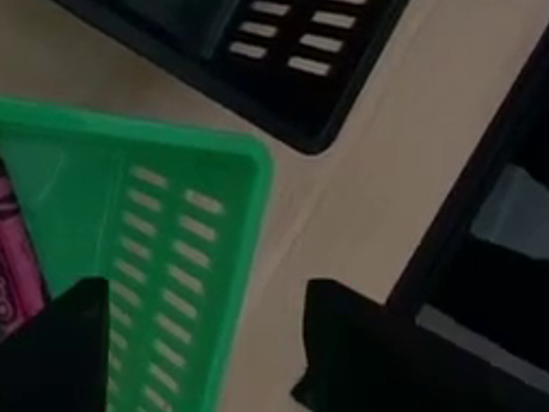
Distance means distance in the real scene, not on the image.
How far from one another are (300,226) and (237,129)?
47mm

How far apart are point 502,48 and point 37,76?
0.601 feet

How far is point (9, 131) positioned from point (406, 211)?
15.9cm

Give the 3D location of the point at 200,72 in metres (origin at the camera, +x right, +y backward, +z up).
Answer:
(-0.016, -0.153, 0.029)

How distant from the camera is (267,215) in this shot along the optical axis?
24.6cm

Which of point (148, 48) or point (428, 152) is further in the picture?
point (428, 152)

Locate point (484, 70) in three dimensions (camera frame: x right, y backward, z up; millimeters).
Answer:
(79, -286, 52)

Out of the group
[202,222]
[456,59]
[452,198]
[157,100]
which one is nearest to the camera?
[202,222]

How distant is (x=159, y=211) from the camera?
193 mm

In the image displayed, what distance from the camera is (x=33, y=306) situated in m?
0.19

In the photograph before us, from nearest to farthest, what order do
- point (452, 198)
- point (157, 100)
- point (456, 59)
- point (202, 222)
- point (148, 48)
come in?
point (148, 48) → point (202, 222) → point (157, 100) → point (456, 59) → point (452, 198)

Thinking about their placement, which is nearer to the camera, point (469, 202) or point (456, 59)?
point (456, 59)

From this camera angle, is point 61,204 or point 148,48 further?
point 61,204

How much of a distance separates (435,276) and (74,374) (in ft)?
0.79

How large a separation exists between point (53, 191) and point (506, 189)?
189mm

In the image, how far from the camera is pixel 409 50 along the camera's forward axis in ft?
0.86

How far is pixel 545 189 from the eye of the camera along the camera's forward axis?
31.4 cm

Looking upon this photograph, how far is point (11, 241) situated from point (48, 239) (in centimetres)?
1.6

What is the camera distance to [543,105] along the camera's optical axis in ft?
0.99

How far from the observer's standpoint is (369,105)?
0.26m

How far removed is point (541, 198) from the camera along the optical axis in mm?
315

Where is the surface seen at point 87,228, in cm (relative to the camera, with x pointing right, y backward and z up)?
(-5.6, -20.5, -0.7)

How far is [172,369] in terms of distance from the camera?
0.19m
